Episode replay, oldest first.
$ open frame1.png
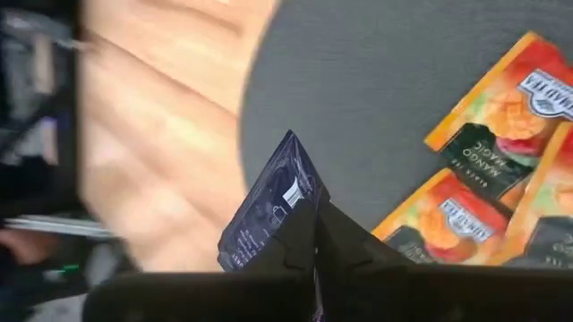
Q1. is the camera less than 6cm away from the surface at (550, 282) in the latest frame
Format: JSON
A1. {"answer": true}

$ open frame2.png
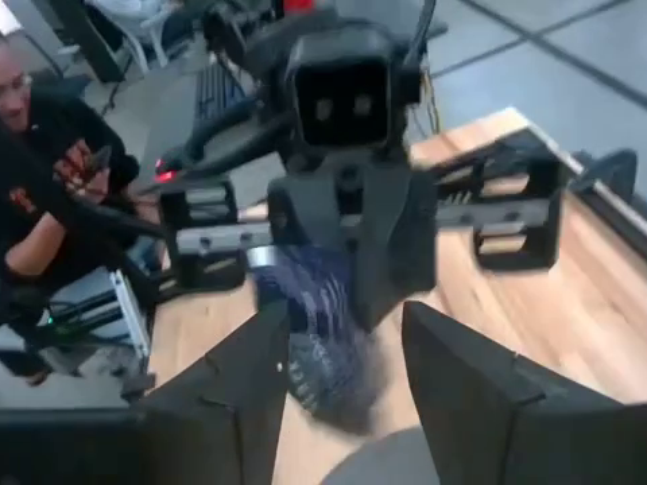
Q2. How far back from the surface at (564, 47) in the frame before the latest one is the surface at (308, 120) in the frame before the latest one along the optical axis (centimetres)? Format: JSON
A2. {"answer_cm": 9.6}

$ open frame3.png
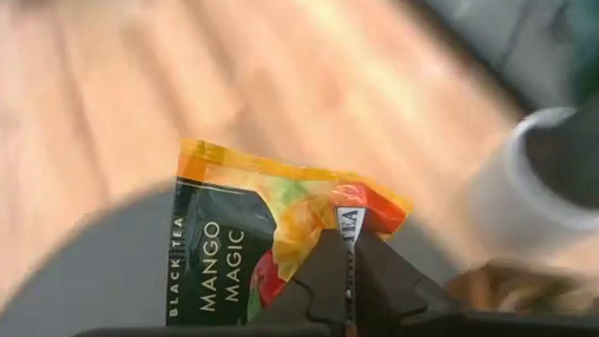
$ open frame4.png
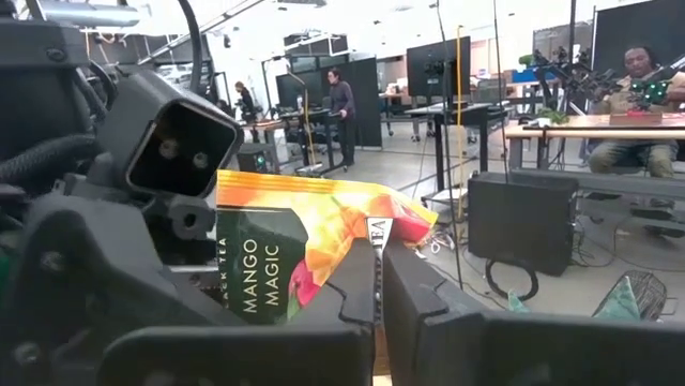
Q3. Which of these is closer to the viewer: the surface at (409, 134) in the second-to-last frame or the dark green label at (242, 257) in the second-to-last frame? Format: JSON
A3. {"answer": "dark green label at (242, 257) in the second-to-last frame"}

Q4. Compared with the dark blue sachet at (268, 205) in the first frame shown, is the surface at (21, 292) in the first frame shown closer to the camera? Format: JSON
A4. {"answer": false}

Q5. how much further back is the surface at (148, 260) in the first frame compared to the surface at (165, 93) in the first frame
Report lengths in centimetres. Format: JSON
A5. {"answer_cm": 11.9}

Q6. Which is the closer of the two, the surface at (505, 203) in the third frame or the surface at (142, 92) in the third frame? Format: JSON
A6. {"answer": "surface at (505, 203) in the third frame"}

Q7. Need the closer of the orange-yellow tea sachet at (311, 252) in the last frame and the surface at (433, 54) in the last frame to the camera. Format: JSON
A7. {"answer": "orange-yellow tea sachet at (311, 252) in the last frame"}

